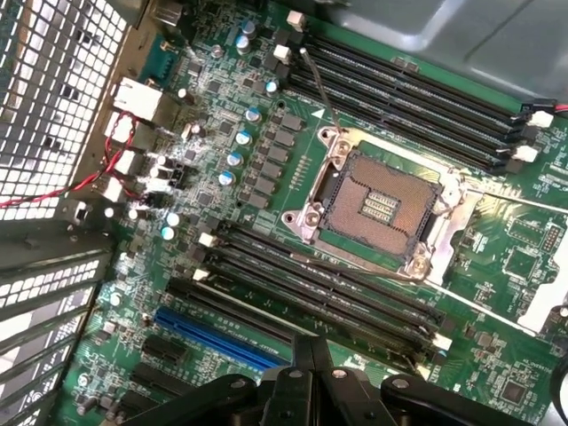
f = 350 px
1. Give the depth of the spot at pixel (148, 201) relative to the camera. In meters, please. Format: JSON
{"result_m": 0.206}
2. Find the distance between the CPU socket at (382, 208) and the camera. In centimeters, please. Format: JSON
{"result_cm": 21.2}
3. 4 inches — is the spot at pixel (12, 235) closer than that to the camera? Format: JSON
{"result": false}
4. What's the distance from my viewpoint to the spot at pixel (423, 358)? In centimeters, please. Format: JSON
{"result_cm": 20.1}
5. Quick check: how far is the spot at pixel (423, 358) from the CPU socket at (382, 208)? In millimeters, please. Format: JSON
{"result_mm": 91}
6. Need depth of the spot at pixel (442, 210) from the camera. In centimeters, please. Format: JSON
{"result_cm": 20.8}
